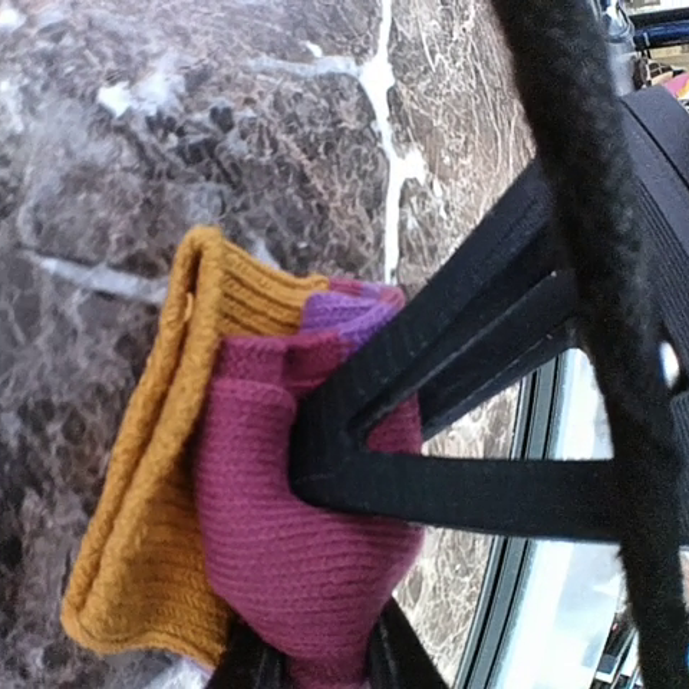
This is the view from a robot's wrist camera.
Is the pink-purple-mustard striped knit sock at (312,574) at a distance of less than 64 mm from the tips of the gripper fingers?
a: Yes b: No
a

